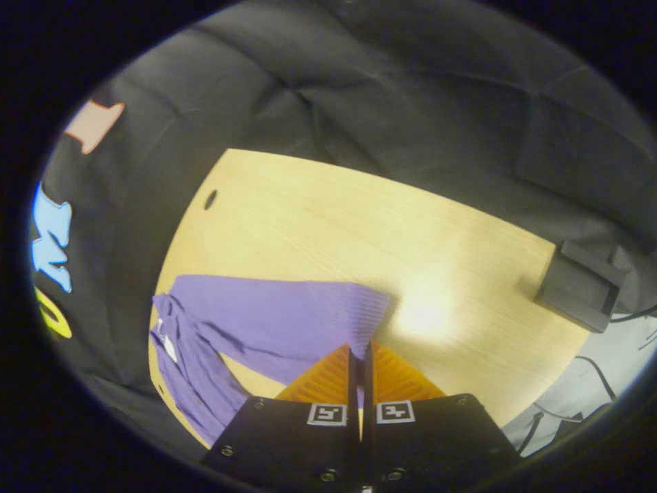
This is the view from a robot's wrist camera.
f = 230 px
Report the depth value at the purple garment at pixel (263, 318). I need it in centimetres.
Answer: around 22.9 centimetres
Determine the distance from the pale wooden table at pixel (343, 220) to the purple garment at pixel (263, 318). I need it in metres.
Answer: around 0.152 metres
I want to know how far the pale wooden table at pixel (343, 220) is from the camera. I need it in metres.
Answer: around 0.222 metres
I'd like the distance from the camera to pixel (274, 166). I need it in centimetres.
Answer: around 33.8 centimetres
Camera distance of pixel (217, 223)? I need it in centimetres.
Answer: around 38.0 centimetres
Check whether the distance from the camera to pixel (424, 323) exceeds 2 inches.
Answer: yes
